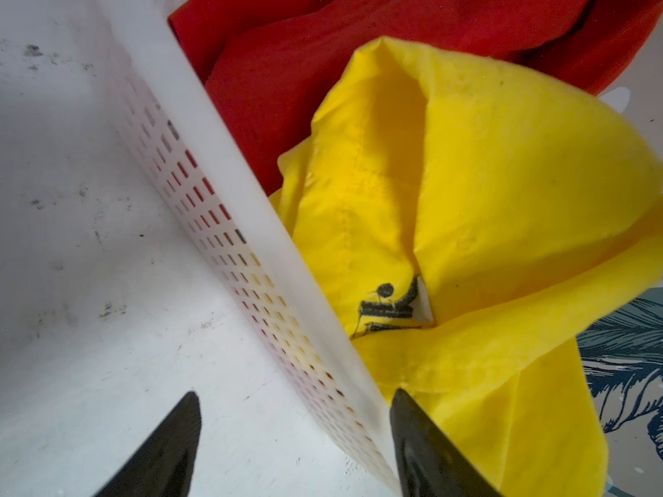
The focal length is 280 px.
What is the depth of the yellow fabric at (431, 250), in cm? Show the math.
Real size ≈ 12.3 cm
Endpoints: (278, 192), (602, 315)
Size in pixels = √((602 - 278)² + (315 - 192)²) = 347 px
Depth = focal length × real size / size in pixels = 280 × 12.3 / 347 = 9.9 cm
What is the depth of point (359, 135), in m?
0.100
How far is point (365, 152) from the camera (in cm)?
10.2
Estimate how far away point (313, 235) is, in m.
0.106
